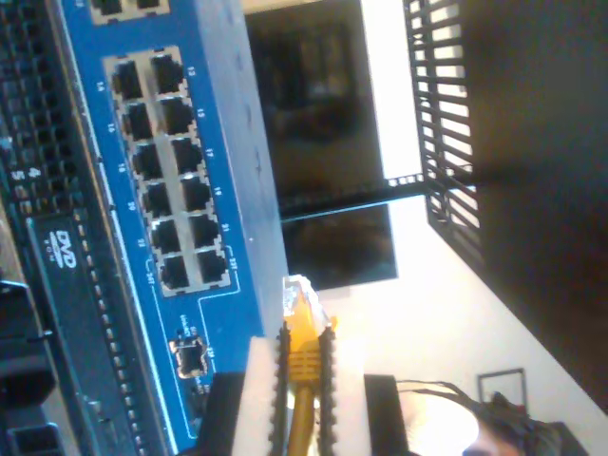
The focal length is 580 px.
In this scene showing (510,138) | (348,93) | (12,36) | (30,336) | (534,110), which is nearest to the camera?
(12,36)

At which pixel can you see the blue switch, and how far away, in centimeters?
(181, 190), 20.8 centimeters

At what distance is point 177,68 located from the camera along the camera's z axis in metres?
0.198

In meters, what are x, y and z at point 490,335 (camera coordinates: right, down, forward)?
(1.011, 0.621, 3.276)

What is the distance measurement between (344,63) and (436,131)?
5.926ft

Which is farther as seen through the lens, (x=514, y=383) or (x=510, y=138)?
(x=514, y=383)

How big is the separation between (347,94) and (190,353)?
217.0cm

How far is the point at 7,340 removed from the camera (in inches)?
8.14

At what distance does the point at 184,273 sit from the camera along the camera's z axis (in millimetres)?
217

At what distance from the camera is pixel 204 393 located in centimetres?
22.9

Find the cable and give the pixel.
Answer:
(302, 328)

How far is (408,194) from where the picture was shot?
0.917m

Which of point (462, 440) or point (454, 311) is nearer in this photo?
point (462, 440)

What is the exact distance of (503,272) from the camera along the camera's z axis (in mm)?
409

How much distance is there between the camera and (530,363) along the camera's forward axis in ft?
11.268

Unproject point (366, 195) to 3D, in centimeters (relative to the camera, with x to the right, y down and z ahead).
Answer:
(8.8, -4.8, 92.2)

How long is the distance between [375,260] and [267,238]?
2794 mm

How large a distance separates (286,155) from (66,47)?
2196 millimetres

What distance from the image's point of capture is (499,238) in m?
0.408
